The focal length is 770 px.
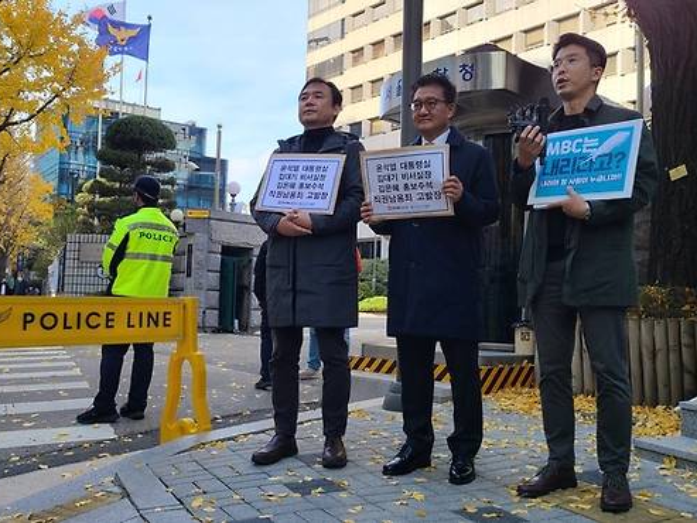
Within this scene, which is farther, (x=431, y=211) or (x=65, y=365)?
(x=65, y=365)

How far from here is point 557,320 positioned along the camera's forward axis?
3.73 metres

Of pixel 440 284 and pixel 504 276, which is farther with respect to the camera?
pixel 504 276

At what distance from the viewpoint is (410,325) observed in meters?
4.07

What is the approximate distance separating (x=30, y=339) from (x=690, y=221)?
6.12m

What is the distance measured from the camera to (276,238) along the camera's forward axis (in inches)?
177

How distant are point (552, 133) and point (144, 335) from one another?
121 inches

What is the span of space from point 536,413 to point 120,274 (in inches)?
146

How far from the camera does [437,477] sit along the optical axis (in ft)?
13.3

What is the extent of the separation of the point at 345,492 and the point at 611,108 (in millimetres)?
2257

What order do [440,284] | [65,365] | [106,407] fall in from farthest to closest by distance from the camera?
[65,365], [106,407], [440,284]

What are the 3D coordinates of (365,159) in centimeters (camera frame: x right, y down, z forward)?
(9, -57, 428)

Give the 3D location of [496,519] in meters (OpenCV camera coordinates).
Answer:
(0.64, 1.12, 3.32)

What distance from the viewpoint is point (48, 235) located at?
54360 mm

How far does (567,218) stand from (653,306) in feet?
12.3

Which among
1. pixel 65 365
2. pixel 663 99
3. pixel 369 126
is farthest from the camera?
pixel 369 126

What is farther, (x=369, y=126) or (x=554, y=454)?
(x=369, y=126)

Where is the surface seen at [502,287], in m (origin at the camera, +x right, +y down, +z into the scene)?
(1.90, 0.32, 9.47)

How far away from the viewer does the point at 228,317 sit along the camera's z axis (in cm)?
1798

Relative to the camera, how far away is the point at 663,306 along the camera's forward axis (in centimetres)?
691

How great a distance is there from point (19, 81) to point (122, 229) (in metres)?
10.9

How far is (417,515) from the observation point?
11.1 feet

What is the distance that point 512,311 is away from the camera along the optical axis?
940 cm
